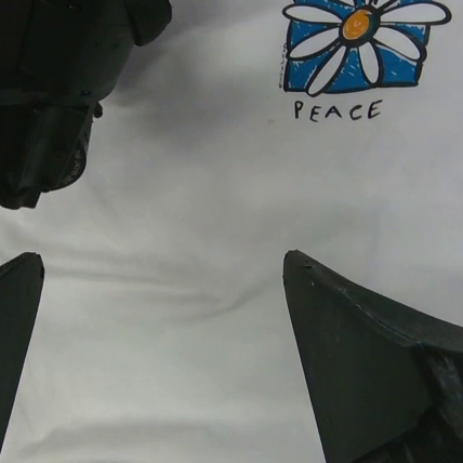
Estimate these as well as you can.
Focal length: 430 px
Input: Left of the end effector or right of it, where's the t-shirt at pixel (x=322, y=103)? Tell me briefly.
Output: Looks like right.
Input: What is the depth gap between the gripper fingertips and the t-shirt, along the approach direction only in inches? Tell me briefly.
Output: The t-shirt: 4.7 inches.
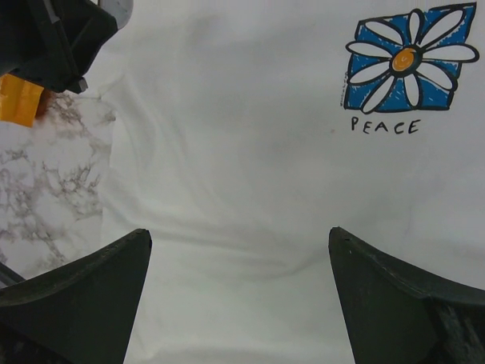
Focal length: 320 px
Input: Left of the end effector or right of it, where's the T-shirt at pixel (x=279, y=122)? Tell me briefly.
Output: Looks like right.
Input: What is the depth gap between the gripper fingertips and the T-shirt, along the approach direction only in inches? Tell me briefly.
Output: The T-shirt: 5.7 inches.
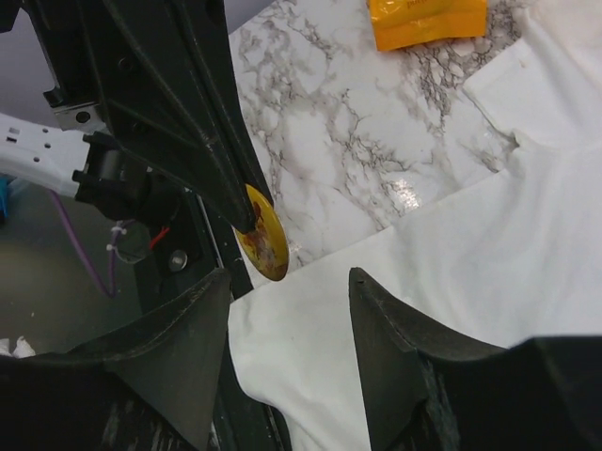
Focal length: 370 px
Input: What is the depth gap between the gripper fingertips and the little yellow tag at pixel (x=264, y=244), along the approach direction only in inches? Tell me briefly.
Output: The little yellow tag at pixel (x=264, y=244): 0.4 inches.
